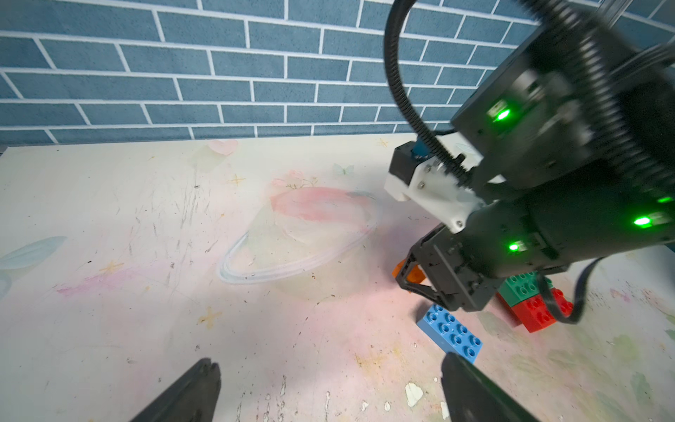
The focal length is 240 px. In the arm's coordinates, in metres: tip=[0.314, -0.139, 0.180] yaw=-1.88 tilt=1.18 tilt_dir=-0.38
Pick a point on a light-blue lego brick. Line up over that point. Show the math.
Light-blue lego brick: pixel (453, 337)
Spot straight below the gripper: (300, 407)
Error right in the image ≈ 0.156 m
Error up in the image ≈ 0.056 m
Image right, in the arm's axes = (cos(yaw), sin(yaw)) = (cos(-1.88), sin(-1.88)) = (-0.304, -0.953)
Image up, in the arm's axes = (-sin(yaw), cos(yaw)) = (0.953, -0.304)
Move = error right · image right + error up · image up = 0.156 · (-0.304, -0.953) + 0.056 · (0.953, -0.304) = (0.006, -0.166) m
Goal = tip + move = (0.314, -0.139) + (0.006, -0.166) = (0.320, -0.305) m
Distance to move = √(0.006² + (-0.166)²) = 0.166 m
Lined up to begin with (within 0.02 m)? 0.166 ≥ 0.02, so no
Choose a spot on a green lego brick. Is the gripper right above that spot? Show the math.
Green lego brick: pixel (519, 287)
Spot straight below the gripper: (300, 407)
Error right in the image ≈ 0.254 m
Error up in the image ≈ 0.111 m
Image right, in the arm's axes = (cos(yaw), sin(yaw)) = (cos(-1.88), sin(-1.88)) = (-0.304, -0.953)
Image up, in the arm's axes = (-sin(yaw), cos(yaw)) = (0.953, -0.304)
Move = error right · image right + error up · image up = 0.254 · (-0.304, -0.953) + 0.111 · (0.953, -0.304) = (0.029, -0.276) m
Goal = tip + move = (0.314, -0.139) + (0.029, -0.276) = (0.343, -0.415) m
Distance to move = √(0.029² + (-0.276)²) = 0.278 m
Lined up (within 0.02 m)? 0.278 ≥ 0.02, so no
